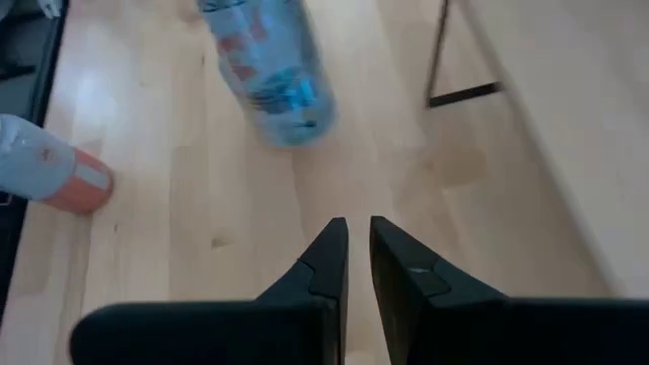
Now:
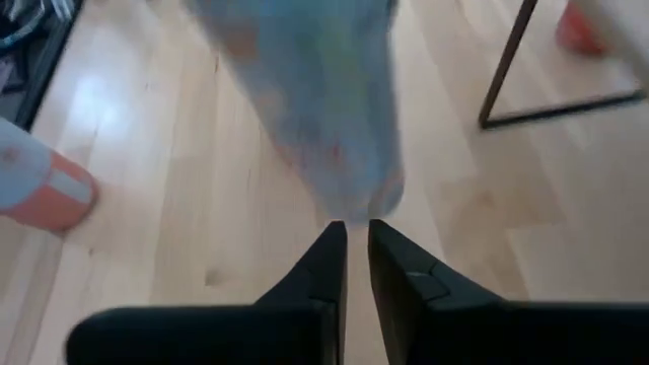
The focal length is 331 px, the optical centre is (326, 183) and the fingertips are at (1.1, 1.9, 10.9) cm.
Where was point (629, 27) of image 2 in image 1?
[494, 44]
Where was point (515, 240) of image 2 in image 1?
[450, 198]
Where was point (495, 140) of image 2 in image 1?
[438, 114]
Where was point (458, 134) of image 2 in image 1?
[408, 110]
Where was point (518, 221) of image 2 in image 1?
[452, 182]
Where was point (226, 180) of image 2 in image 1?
[220, 163]
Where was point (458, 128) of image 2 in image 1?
[408, 104]
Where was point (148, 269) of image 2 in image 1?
[164, 242]
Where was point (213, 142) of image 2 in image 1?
[205, 131]
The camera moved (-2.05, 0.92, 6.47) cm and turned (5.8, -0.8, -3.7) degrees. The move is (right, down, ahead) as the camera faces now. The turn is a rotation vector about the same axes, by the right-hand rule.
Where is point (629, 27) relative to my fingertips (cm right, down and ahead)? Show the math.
Same point in image 1: (494, 44)
Lens distortion: small
Without the rotation = (494, 44) rotated by (-5.8, 0.8, 3.7) degrees = (501, 92)
Parallax in x = 501 − 629 = -128 px
Pixels from centre = 501 − 326 = 175 px
Depth = (focal length × move right − pixels from centre × move ahead) ÷ parallax = (331 × (-2.05) − 175 × 6.47) ÷ (-128) = (-678.55 − 1132.25) ÷ (-128) = -1810.8 ÷ (-128) = 14.1 cm
Right of the camera = (x − centre x) × depth ÷ focal length = (629 − 326) × 14.1 ÷ 331 = 12.9 cm
Down from the camera = (y − centre y) × depth ÷ focal length = (27 − 183) × 14.1 ÷ 331 = -6.6 cm
From the fingertips = (right, down, depth) − fingertips = (12.9, -6.6, 14.1) − (1.1, 1.9, 10.9) = (11.8, -8.5, 3.2) cm
Is that point where the fingertips would close? no
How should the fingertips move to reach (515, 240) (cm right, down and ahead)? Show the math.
Same point in image 1: (450, 198)
Lens distortion: small
Without the rotation = (450, 198) rotated by (-5.8, 0.8, 3.7) degrees = (454, 240)
Parallax in x = 454 − 515 = -61 px
Pixels from centre = 454 − 326 = 128 px
Depth = (focal length × move right − pixels from centre × move ahead) ÷ parallax = (331 × (-2.05) − 128 × 6.47) ÷ (-61) = (-678.55 − 828.16) ÷ (-61) = -1506.71 ÷ (-61) = 24.7 cm
Right of the camera ≈ 14.2 cm
Down from the camera ≈ 4.4 cm
From the fingertips = (right, down, depth) − fingertips = (14.2, 4.4, 24.7) − (1.1, 1.9, 10.9) = (13.1, 2.5, 13.8) cm
Is that point where the fingertips would close? no
